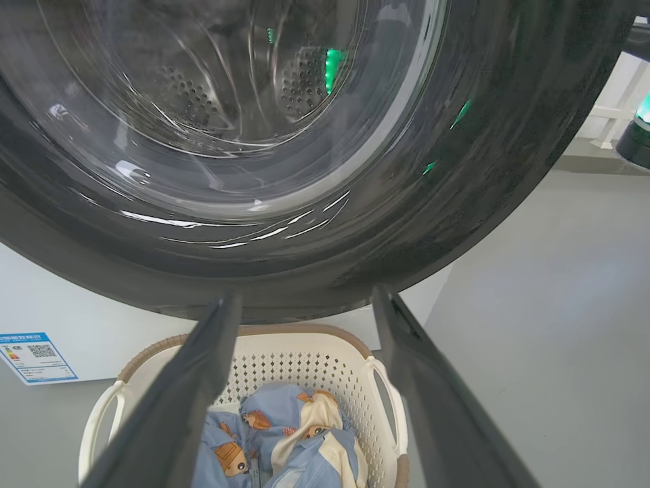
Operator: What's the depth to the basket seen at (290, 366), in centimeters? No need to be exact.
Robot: It's roughly 44 cm from the lens.
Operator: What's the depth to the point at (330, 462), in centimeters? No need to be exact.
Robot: It's roughly 32 cm from the lens.
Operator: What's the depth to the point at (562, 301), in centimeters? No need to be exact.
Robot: It's roughly 72 cm from the lens.
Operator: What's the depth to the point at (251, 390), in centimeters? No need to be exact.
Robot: It's roughly 45 cm from the lens.
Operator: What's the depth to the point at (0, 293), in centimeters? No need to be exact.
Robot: It's roughly 32 cm from the lens.
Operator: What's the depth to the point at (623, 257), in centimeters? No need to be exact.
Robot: It's roughly 87 cm from the lens.
